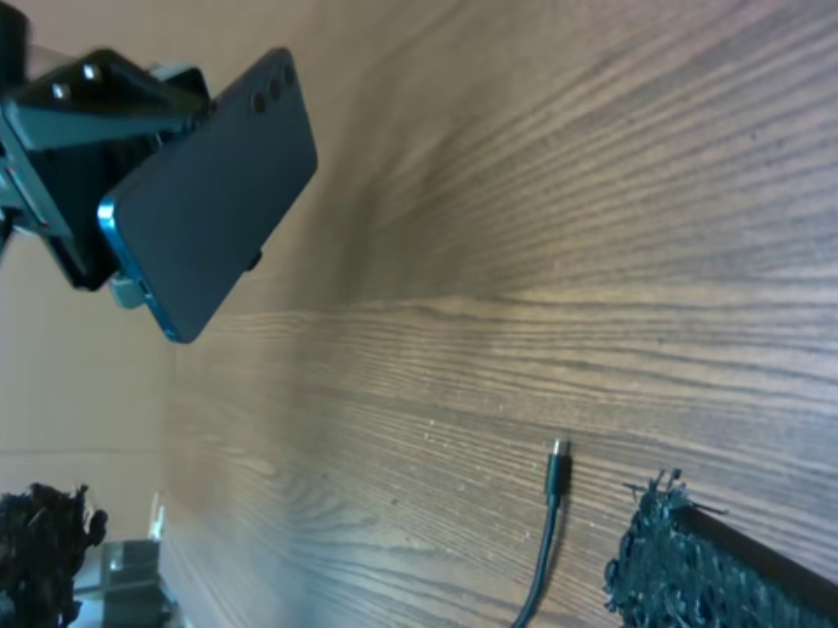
To line up with the phone, the gripper must shift left.
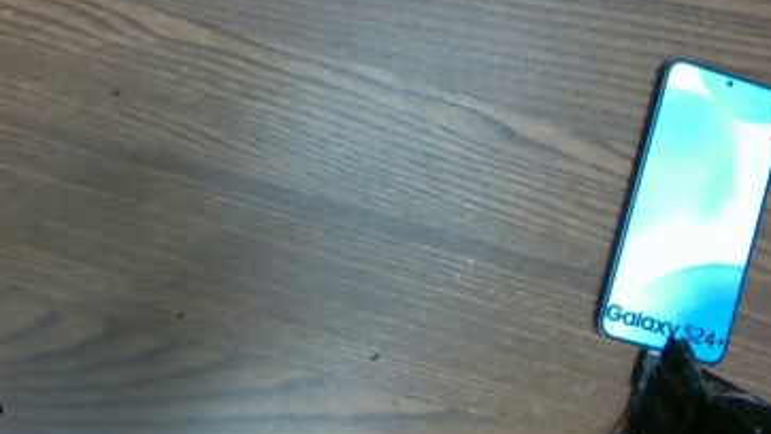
To line up with the phone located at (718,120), the gripper must shift right.
